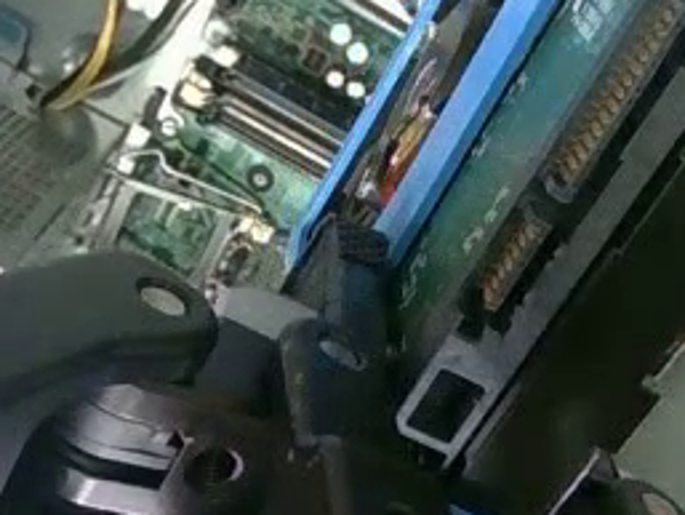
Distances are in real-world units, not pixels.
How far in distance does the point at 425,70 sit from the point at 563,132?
0.07m

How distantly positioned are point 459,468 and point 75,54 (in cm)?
36.6

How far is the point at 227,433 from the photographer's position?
0.11 meters

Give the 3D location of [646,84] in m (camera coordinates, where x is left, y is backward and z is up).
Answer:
(-0.031, -0.109, 0.017)

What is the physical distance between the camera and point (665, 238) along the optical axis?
0.11 meters

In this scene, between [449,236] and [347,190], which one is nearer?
[449,236]

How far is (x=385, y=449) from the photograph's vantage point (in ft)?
0.32

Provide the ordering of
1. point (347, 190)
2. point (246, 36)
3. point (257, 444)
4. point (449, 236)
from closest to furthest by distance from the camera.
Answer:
1. point (257, 444)
2. point (449, 236)
3. point (347, 190)
4. point (246, 36)

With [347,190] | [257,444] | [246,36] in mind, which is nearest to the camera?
[257,444]

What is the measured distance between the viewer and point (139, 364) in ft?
0.34

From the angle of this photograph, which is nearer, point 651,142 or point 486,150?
point 651,142

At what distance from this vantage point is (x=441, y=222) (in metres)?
0.14

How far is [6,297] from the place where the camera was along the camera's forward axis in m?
0.10

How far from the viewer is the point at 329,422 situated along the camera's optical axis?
0.10 meters

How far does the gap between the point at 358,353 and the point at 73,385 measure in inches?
1.40

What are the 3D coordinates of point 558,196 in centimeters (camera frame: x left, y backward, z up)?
(-2.3, -11.5, 0.6)

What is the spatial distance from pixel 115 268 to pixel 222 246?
356 mm

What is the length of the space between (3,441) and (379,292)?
6.3 centimetres

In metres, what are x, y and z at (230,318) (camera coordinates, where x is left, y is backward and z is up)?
(0.013, -0.121, -0.007)

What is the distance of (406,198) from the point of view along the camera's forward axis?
0.15 metres

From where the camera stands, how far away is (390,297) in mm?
143

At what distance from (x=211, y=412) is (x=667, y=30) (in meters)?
0.06

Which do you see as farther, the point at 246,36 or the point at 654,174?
the point at 246,36
